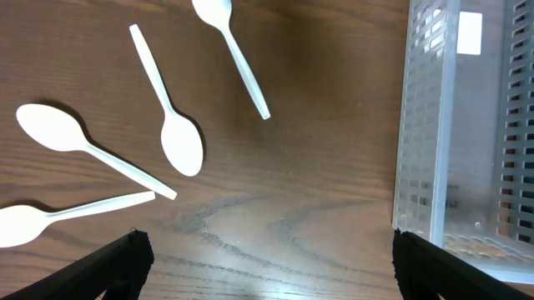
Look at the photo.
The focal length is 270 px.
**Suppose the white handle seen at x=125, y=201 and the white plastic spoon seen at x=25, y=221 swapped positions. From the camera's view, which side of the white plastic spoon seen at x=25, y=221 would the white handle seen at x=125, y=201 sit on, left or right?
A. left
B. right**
A. left

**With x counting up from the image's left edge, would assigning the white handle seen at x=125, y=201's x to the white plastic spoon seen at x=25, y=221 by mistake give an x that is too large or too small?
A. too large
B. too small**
A. too large

